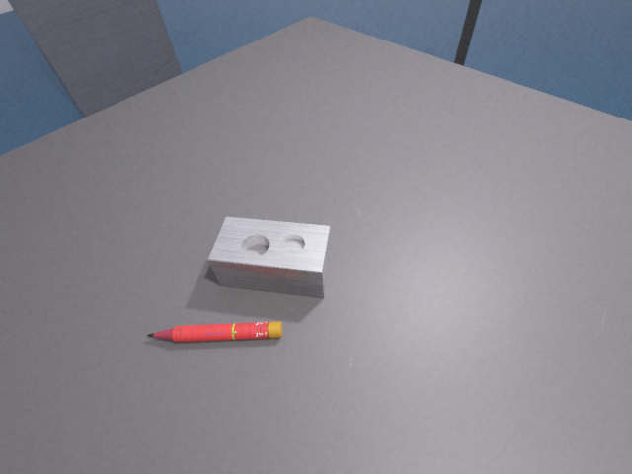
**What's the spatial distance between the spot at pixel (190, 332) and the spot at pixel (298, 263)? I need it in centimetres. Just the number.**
9.5

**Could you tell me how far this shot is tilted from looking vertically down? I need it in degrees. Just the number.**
39

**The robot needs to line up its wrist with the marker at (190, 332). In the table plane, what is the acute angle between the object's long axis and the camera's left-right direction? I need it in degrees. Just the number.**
1

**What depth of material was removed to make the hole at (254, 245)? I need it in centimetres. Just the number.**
1.3

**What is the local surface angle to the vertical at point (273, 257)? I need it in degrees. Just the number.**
90

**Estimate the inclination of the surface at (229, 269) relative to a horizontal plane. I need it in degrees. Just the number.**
90

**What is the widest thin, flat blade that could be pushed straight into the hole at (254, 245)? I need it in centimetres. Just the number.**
2.2

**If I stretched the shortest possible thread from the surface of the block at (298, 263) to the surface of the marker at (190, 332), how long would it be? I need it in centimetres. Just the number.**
2.7

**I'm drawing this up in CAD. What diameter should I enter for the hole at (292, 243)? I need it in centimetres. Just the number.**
1.9

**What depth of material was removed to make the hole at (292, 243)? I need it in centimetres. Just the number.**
0.5

